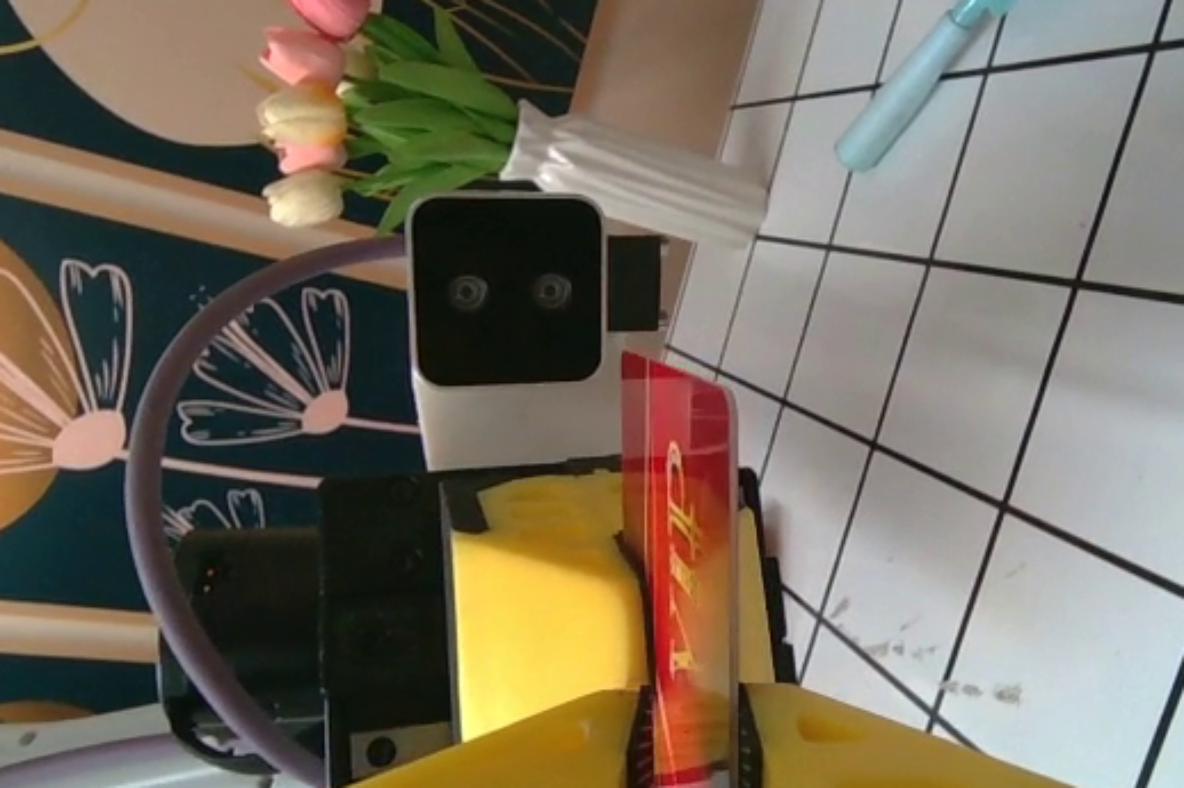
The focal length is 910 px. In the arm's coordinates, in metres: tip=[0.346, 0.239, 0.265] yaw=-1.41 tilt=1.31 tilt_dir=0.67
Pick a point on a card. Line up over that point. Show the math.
Card: at (689, 528)
Where the gripper would land: (693, 733)
Offset right in the picture ≈ 0.014 m
Offset up in the picture ≈ 0.016 m
Picture right, in the arm's axes = (cos(yaw), sin(yaw)) = (cos(-1.41), sin(-1.41)) = (0.160, -0.987)
Picture up, in the arm's axes = (-sin(yaw), cos(yaw)) = (0.987, 0.160)
Move = offset right * picture right + offset up * picture up = 0.014 * (0.160, -0.987) + 0.016 * (0.987, 0.160) = (0.018, -0.011) m
New position = tip + move = (0.346, 0.239) + (0.018, -0.011) = (0.364, 0.228) m
Distance to move = sqrt(0.018^2 + (-0.011)^2) = 0.021 m
Lined up already (within 0.02 m)? 0.021 >= 0.02, so no
